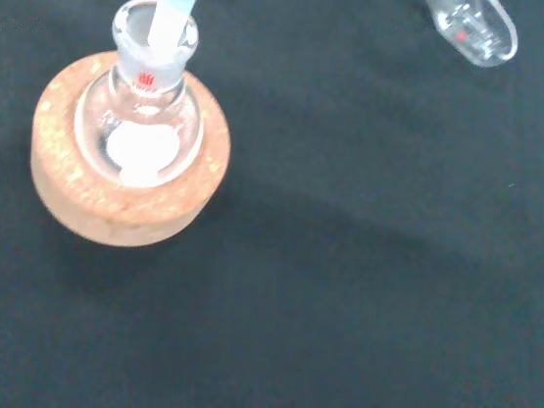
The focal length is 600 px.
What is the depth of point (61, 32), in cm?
28.5
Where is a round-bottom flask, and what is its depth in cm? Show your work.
Location: (145, 129)
Edges: (101, 75), (200, 117)
Apparent span = sqrt((200 - 101)^2 + (117 - 75)^2) = 108 px
Actual span ≈ 4.1 cm
Depth = focal length * actual span / apparent span = 600 * 4.1 / 108 = 22.8 cm
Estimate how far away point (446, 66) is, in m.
0.381
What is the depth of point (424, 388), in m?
0.280
